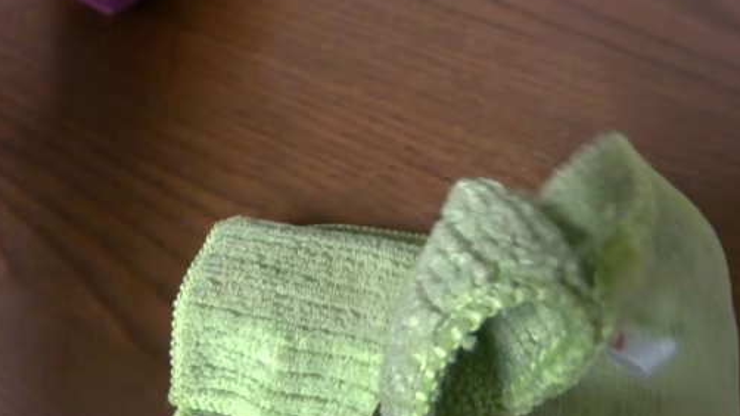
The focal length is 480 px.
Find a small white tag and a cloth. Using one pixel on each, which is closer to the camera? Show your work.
Small white tag: pixel (640, 354), depth ≈ 13.6 cm
Cloth: pixel (450, 326), depth ≈ 6.9 cm
Comparison: 6.9 < 13.6
Closer to the camera: cloth
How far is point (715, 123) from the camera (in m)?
0.19
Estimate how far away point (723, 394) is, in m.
0.14
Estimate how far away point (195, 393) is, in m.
0.16
